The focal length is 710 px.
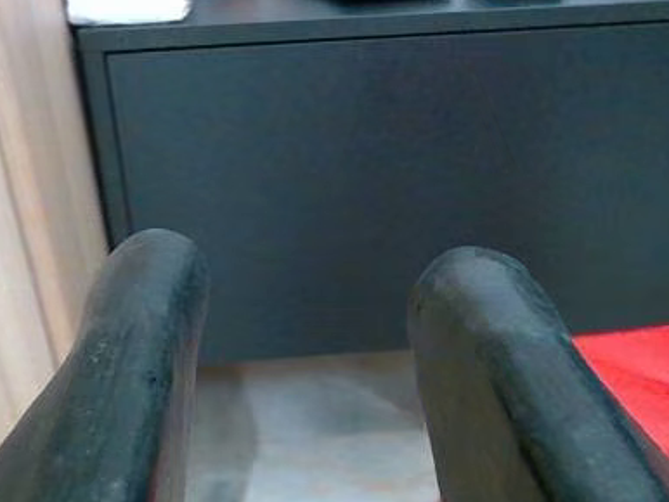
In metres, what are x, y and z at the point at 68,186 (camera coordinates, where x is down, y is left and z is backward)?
(-0.049, 0.197, -0.504)

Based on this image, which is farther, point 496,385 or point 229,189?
point 229,189

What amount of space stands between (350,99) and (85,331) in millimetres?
547

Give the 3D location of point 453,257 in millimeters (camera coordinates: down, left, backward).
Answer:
(1, -16, -102)

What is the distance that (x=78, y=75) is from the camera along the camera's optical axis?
56.0cm

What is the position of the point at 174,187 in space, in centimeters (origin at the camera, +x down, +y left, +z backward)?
(-5.6, 14.2, -61.1)

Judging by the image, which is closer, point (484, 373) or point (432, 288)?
point (484, 373)

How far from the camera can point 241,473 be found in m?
0.88

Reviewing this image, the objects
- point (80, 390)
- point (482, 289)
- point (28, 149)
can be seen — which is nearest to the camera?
point (80, 390)

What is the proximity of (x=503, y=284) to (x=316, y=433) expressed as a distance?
2.900 ft

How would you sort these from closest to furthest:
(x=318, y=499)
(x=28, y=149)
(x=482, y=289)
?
(x=482, y=289), (x=28, y=149), (x=318, y=499)

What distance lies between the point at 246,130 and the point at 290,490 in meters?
0.47

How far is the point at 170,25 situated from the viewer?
1.807 feet

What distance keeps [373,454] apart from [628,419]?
0.88 m

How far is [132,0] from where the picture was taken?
53.8cm

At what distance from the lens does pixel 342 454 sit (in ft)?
2.98

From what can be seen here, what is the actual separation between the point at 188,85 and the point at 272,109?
0.242ft

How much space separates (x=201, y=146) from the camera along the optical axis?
1.956 feet

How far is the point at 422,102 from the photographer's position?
2.015 ft

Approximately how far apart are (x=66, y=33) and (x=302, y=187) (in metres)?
0.23

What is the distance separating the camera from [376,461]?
0.90 metres

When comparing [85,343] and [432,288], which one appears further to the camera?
[432,288]

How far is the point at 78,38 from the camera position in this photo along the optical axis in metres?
0.54
